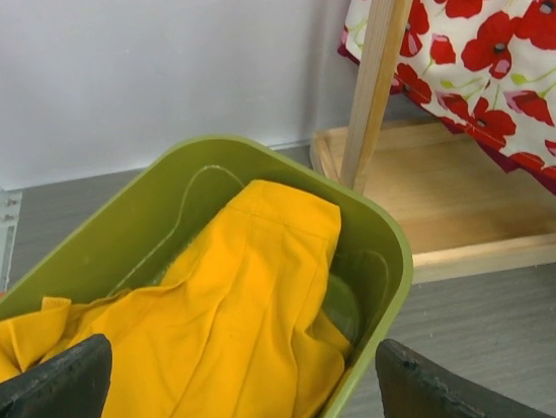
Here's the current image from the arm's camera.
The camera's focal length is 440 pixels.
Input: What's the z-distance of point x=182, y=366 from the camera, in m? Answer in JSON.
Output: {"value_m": 0.372}
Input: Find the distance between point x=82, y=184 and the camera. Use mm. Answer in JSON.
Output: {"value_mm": 628}
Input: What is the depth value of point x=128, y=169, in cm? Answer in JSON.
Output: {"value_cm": 65.1}
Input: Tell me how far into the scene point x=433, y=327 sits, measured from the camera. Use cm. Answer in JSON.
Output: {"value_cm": 50.6}
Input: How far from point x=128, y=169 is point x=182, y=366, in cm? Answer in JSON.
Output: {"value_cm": 37.0}
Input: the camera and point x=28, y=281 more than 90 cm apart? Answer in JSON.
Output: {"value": false}
